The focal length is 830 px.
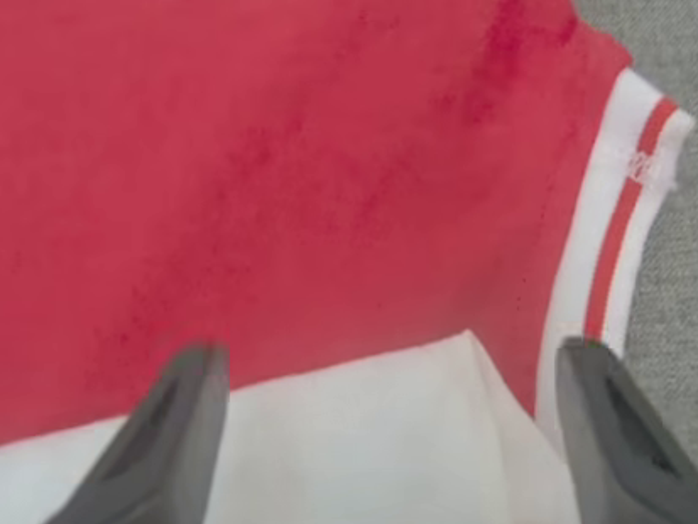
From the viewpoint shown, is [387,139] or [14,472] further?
[387,139]

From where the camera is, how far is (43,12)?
0.631ft

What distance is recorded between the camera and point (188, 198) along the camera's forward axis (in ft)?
0.55

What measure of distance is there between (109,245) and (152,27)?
0.165 ft

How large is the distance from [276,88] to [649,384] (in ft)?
0.31

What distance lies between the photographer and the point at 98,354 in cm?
16.0

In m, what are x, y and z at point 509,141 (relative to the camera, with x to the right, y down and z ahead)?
(0.032, -0.024, 0.165)

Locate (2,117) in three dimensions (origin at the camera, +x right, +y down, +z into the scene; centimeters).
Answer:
(-7.2, -3.0, 18.4)

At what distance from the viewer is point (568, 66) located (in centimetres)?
16.8

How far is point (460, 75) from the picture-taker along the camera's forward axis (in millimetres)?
167

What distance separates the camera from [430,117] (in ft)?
0.54

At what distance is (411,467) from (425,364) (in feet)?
0.06

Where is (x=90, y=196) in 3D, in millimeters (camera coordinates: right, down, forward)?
(-51, -13, 174)

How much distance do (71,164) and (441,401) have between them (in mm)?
93

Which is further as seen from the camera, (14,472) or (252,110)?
(252,110)

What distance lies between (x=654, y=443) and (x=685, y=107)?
0.10 metres

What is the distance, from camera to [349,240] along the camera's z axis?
161mm

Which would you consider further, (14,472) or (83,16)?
(83,16)

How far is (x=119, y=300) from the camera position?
163 millimetres

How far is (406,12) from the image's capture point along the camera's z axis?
17.3 centimetres

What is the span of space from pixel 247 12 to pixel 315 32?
1.7cm
